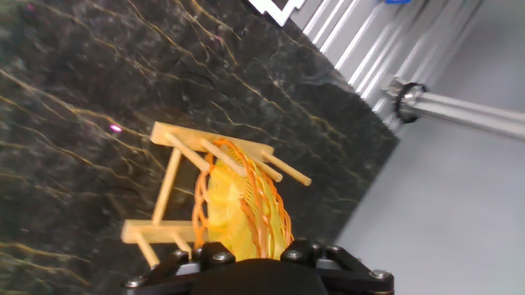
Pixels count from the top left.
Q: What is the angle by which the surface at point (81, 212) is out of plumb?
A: 90 degrees
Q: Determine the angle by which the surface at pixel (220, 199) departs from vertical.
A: 31 degrees
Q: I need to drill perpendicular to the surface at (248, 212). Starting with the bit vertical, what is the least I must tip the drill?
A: 83 degrees
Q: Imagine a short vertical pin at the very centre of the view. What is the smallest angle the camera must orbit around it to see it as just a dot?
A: 39 degrees
